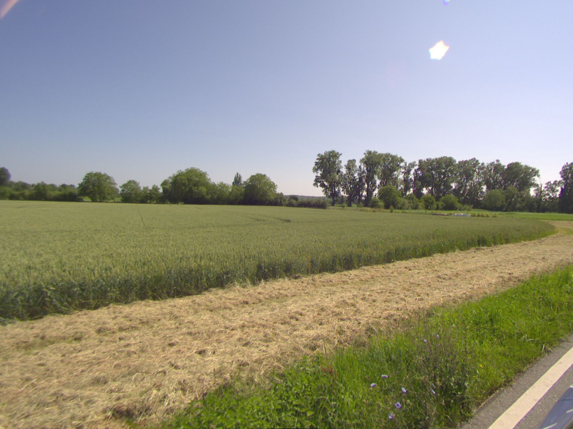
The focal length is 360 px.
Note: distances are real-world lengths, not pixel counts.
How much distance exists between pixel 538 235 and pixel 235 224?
21.4m

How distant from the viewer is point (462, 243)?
16503 millimetres

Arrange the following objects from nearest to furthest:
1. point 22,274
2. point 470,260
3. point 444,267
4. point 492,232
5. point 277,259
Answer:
point 22,274 → point 277,259 → point 444,267 → point 470,260 → point 492,232

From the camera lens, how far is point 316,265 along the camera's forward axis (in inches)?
408

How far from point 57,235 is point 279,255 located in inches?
433

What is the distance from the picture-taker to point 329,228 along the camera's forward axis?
20.5 metres

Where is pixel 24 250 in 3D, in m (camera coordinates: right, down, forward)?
(-7.32, 0.97, 10.15)

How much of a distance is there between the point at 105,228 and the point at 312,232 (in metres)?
10.7

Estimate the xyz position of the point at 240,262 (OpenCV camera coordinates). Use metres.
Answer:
(-1.20, 1.21, 9.29)

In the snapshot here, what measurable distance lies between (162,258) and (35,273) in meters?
2.55

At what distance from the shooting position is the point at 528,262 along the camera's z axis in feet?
38.9

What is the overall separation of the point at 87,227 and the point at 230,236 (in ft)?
26.6

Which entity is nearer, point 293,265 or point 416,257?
point 293,265

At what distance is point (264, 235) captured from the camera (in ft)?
52.4

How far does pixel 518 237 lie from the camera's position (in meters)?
21.8

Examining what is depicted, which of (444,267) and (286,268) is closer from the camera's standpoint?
(286,268)

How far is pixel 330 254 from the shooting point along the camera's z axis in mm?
10816

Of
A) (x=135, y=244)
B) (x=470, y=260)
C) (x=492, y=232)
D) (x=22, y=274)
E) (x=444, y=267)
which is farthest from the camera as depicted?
(x=492, y=232)

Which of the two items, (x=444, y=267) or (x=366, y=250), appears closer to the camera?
(x=444, y=267)

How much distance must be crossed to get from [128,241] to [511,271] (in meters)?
12.7

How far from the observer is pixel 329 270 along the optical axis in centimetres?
1065

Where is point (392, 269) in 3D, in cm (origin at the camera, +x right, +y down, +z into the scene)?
(327, 162, 1091)

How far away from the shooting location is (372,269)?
11.0 m
